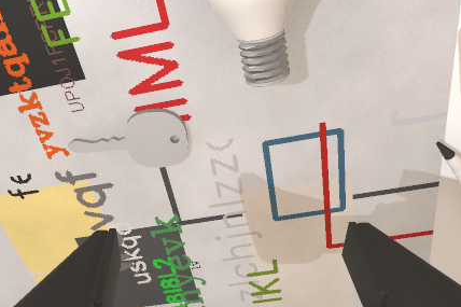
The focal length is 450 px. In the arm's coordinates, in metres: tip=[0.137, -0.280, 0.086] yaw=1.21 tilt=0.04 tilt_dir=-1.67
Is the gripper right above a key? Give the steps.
Key: pixel (145, 139)
Spot straight below the gripper: (225, 116)
Gap right in the image ≈ -0.035 m
Gap up in the image ≈ -0.010 m
Image right, in the arm's axes = (cos(yaw), sin(yaw)) = (cos(1.21), sin(1.21)) = (0.353, 0.936)
Image up, in the arm's axes = (-sin(yaw), cos(yaw)) = (-0.936, 0.353)
Move = gap right × image right + gap up × image up = -0.035 × (0.353, 0.936) + (-0.010) × (-0.936, 0.353) = (-0.003, -0.036) m
New position = tip + move = (0.137, -0.280) + (-0.003, -0.036) = (0.134, -0.316) m
Length of the move = √((-0.003)² + (-0.036)²) = 0.036 m
Lined up (within 0.02 m)? 0.036 ≥ 0.02, so no
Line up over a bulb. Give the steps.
Bulb: pixel (254, 1)
Spot straight below the gripper: (225, 116)
Gap right in the image ≈ 0.007 m
Gap up in the image ≈ 0.053 m
Image right, in the arm's axes = (cos(yaw), sin(yaw)) = (cos(1.21), sin(1.21)) = (0.353, 0.936)
Image up, in the arm's axes = (-sin(yaw), cos(yaw)) = (-0.936, 0.353)
Move = gap right × image right + gap up × image up = 0.007 × (0.353, 0.936) + 0.053 × (-0.936, 0.353) = (-0.047, 0.025) m
New position = tip + move = (0.137, -0.280) + (-0.047, 0.025) = (0.090, -0.255) m
Length of the move = √((-0.047)² + 0.025²) = 0.053 m
Lined up before the move (within 0.02 m)? 0.053 ≥ 0.02, so no
